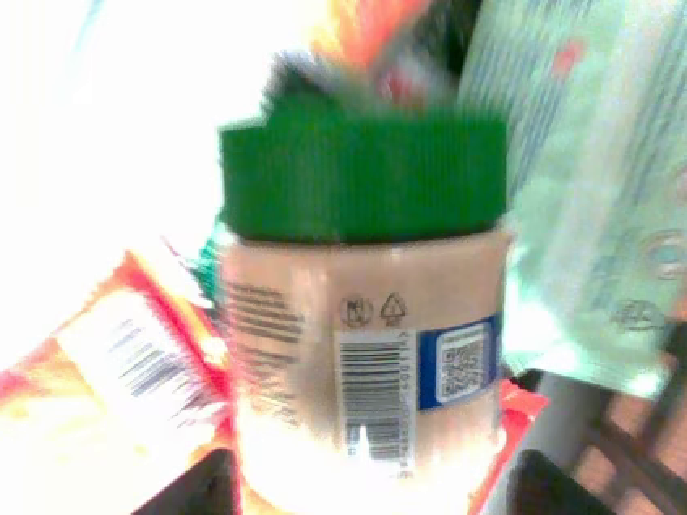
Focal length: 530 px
If this photo were rotated 180 degrees, would the pale green packet @ [610, 178] end up right of centre? Answer in JSON.
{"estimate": "no"}
In the camera's image, would moving the pale green packet @ [610, 178] straight to the right head it toward the red foil packet @ [91, 389]? Answer in JSON.
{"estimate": "no"}
If the gripper slid straight sideways into the red foil packet @ [91, 389], which side of the red foil packet @ [91, 389], as the camera sees it, would not take the hit, left or right? Answer in JSON.
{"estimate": "left"}
Turn the image a quarter turn counterclockwise. Which of the red foil packet @ [91, 389] or the pale green packet @ [610, 178] would then be further left? Answer in JSON.
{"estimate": "the pale green packet"}
